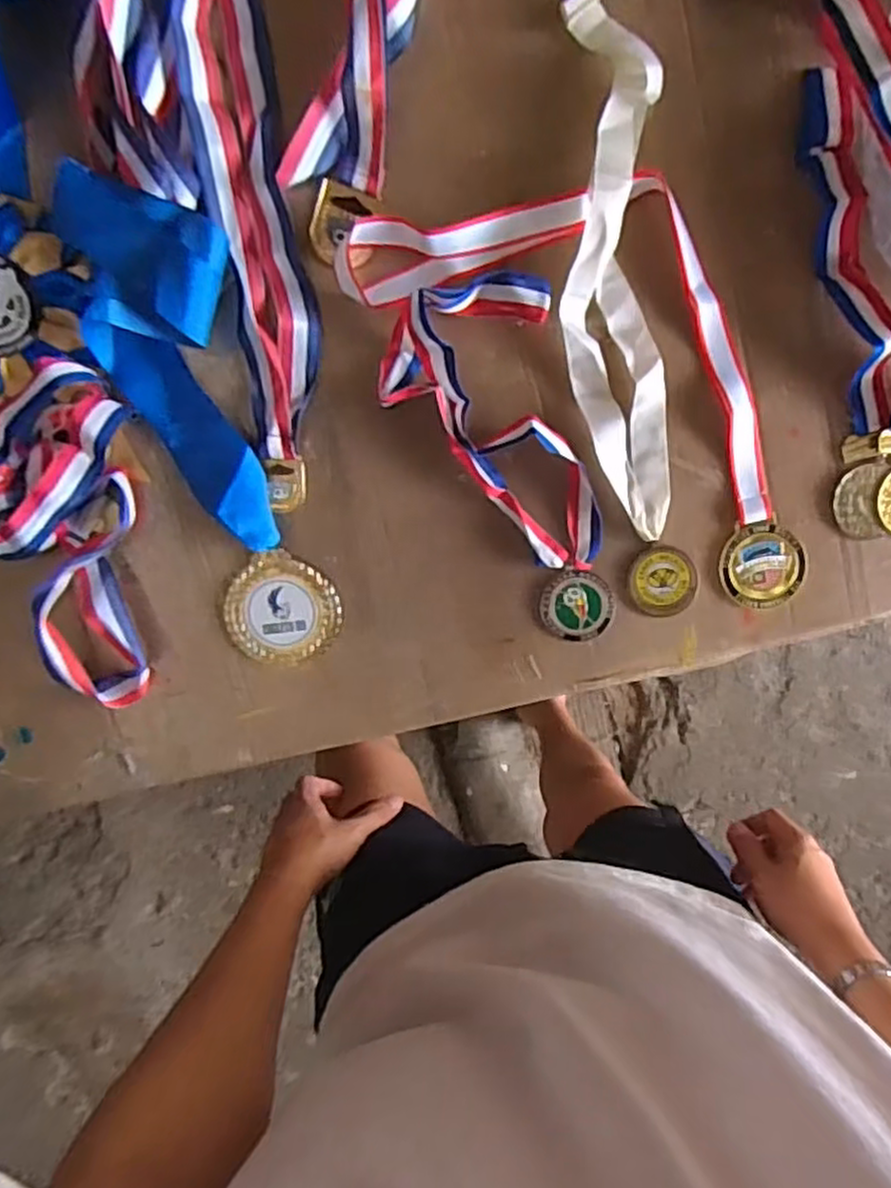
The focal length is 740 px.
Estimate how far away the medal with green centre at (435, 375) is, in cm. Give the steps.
Edge pixels: (482, 274), (563, 640)
Actual size ≈ 24.1 cm
Size in pixels = sqrt((563 - 482)^2 + (640 - 274)^2) = 375 px
Depth = focal length * actual size / size in pixels = 740 * 24.1 / 375 = 47.6 cm
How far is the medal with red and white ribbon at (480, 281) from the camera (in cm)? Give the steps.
Edge pixels: (517, 205), (655, 615)
Actual size ≈ 27.5 cm
Size in pixels = sqrt((655 - 517)^2 + (615 - 205)^2) = 433 px
Depth = focal length * actual size / size in pixels = 740 * 27.5 / 433 = 47.0 cm
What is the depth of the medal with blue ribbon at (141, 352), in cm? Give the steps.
Edge pixels: (118, 181), (269, 660)
Actual size ≈ 31.2 cm
Size in pixels = sqrt((269 - 118)^2 + (660 - 181)^2) = 502 px
Depth = focal length * actual size / size in pixels = 740 * 31.2 / 502 = 46.0 cm
